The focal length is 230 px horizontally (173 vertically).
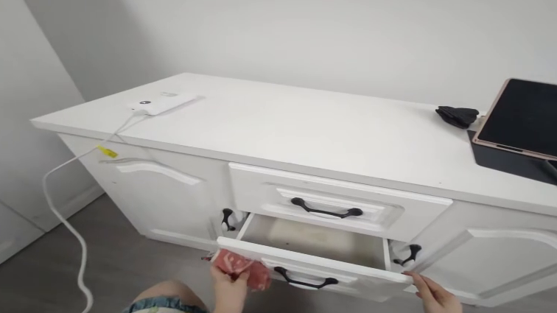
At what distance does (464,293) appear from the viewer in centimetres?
67.8

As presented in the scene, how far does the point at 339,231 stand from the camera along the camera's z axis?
26.92 inches

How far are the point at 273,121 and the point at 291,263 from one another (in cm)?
40.7

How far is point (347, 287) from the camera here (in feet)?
1.79

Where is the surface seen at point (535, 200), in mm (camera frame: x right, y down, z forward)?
(410, 93, 335)

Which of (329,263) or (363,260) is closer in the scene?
(329,263)

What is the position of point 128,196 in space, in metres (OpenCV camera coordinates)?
(-0.429, 0.148, 0.741)

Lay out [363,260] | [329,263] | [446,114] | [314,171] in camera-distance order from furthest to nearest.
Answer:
[363,260], [446,114], [329,263], [314,171]

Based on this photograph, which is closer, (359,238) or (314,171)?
(314,171)

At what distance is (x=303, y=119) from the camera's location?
0.55 m

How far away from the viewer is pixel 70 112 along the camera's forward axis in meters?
0.51

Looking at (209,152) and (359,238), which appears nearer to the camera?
(209,152)

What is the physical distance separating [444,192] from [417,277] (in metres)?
0.23

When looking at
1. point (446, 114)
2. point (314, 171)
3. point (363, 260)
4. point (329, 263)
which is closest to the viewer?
point (314, 171)

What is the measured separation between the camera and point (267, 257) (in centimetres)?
52.9

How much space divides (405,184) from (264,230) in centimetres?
45.4

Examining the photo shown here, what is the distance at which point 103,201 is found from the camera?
4.043ft

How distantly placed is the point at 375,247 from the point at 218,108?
0.66m

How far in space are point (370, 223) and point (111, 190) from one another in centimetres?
69.0

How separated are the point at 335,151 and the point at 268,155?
12.5 centimetres

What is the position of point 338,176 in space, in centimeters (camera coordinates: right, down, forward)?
(10.3, 4.4, 38.3)

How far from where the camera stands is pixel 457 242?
492mm

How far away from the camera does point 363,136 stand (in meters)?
0.48
